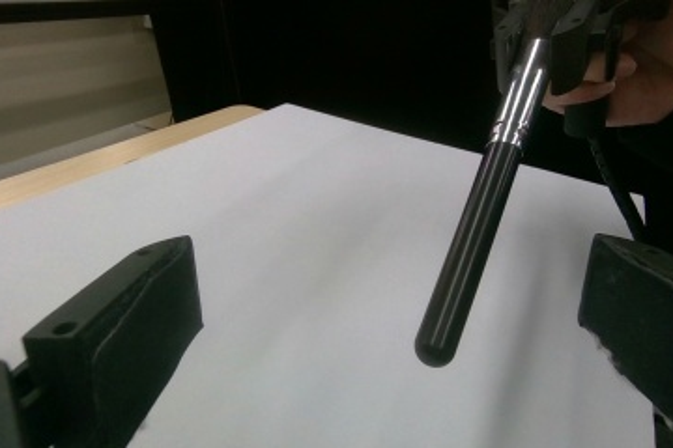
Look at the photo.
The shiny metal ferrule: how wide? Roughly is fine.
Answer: 12 mm
